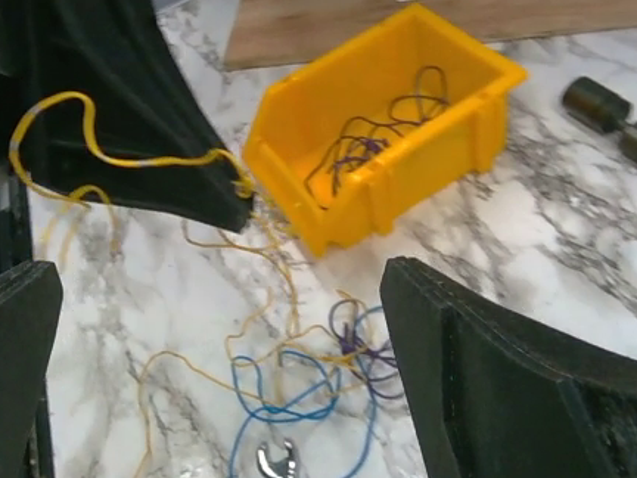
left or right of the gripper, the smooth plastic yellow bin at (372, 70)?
Right
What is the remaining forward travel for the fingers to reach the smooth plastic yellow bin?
29.3 cm
